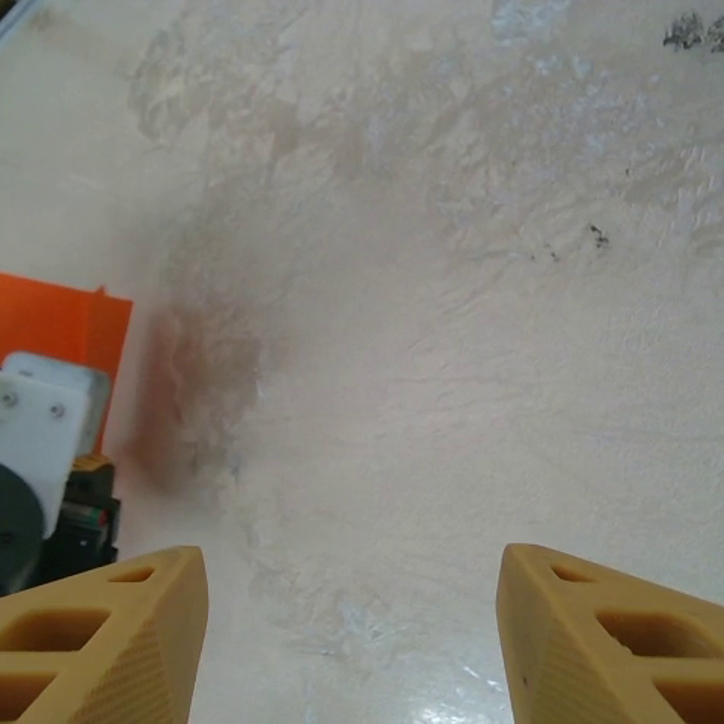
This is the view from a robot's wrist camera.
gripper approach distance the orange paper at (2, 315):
226 mm
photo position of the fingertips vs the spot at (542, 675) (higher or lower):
higher
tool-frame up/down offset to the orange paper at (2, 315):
down by 51 mm
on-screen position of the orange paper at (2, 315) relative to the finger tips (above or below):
above
